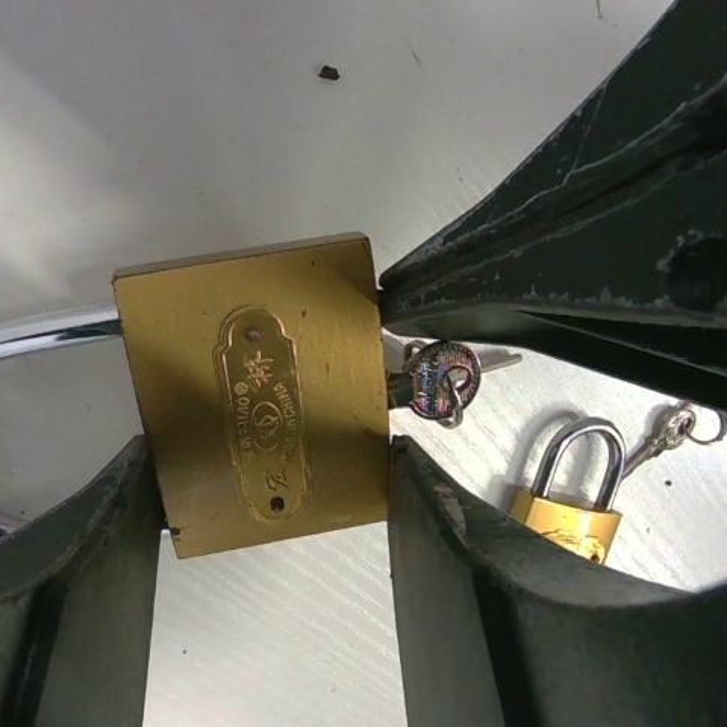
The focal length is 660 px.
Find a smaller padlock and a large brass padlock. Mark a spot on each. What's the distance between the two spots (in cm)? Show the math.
Smaller padlock: at (580, 529), depth ≈ 19.6 cm
Large brass padlock: at (250, 321), depth ≈ 12.6 cm
Difference in the image plane ≈ 11.1 cm
Depth difference = 19.6 − 12.6 = 7.0 cm
Straight-line distance = √(difference in the image plane² + depth difference²) = √(11.1² + 7.0²) = 13.1 cm
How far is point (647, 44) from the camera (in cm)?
7.8
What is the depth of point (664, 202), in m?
0.073
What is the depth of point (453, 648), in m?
0.081
